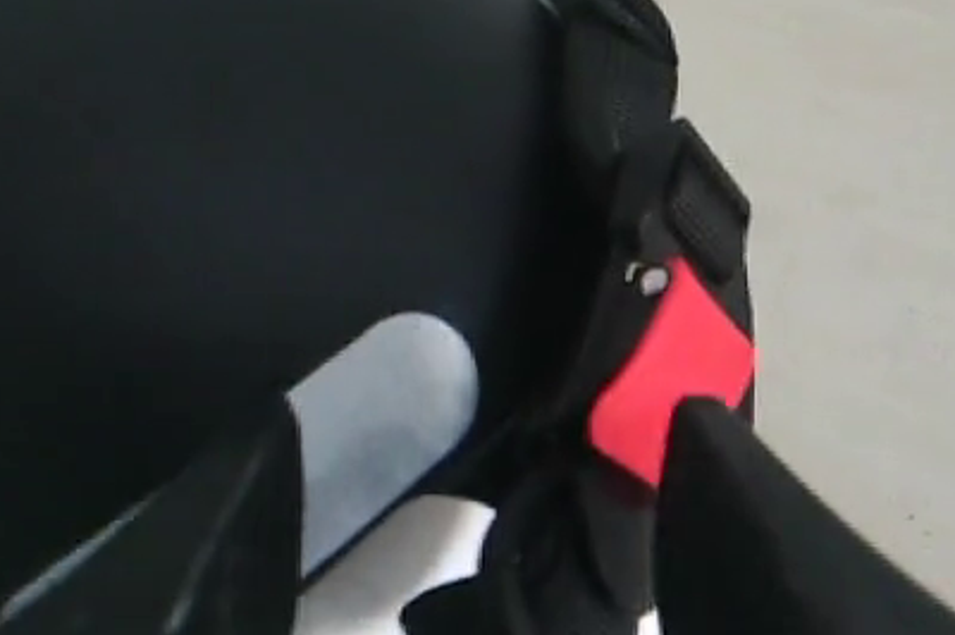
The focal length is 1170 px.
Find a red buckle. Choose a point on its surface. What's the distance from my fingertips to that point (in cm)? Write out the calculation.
Where the fingertips would meet: at (489, 477), depth ~ 12.0 cm
Red buckle: at (695, 352), depth ~ 15.8 cm
Forward = object depth - fingertip depth = 15.8 - 12.0 = 3.8 cm
Right of the fingertips ~ 2.8 cm
Down from the fingertips ~ -0.7 cm
Straight-line distance = sqrt(forward**2 + right**2 + down**2) = sqrt(3.8**2 + 2.8**2 + (-0.7)**2) = 4.8 cm
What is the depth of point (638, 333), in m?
0.154
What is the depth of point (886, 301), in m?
0.489
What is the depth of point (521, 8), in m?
0.204
